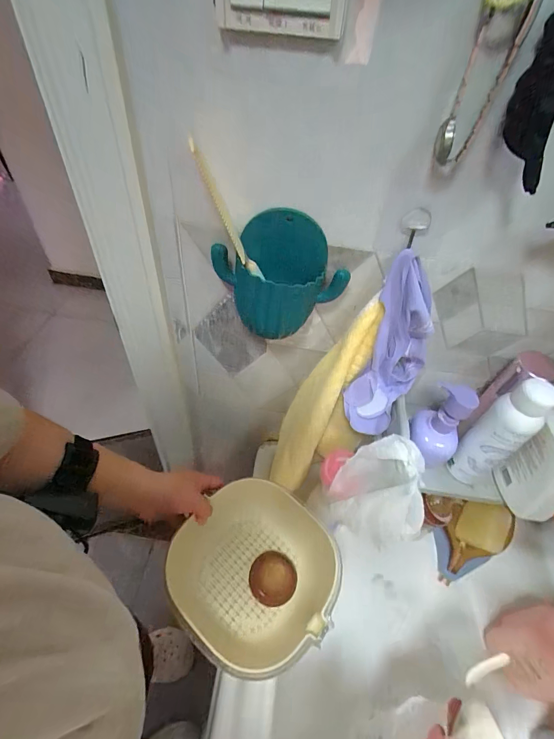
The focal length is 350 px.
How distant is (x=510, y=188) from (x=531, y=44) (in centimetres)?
8.6

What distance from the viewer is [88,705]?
20.9cm

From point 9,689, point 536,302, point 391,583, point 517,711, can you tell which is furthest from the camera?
point 391,583

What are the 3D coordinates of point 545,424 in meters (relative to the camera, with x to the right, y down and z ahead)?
(0.279, 0.058, 0.368)

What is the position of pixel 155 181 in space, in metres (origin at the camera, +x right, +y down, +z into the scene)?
(-0.115, -0.178, 0.336)

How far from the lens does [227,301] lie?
1.407ft

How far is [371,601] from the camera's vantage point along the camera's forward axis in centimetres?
58.7

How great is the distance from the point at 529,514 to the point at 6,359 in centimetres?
74.3

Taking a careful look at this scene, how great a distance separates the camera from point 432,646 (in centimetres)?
54.1

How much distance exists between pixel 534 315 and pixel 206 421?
0.486m

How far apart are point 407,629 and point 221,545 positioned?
1.098 ft

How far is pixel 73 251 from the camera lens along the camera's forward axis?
40.9 cm

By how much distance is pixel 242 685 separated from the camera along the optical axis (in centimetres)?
42.3

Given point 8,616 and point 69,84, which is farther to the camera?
point 69,84

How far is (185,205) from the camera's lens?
0.341m

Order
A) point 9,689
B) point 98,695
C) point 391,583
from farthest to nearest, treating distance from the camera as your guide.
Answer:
point 391,583, point 98,695, point 9,689

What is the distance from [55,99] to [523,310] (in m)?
0.488

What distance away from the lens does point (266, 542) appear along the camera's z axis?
1.695 feet

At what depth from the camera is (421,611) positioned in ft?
1.851

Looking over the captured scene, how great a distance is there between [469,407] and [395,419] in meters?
0.087

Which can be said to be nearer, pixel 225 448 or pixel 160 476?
pixel 160 476

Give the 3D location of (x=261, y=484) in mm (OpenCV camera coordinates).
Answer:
(-22, 165, 509)
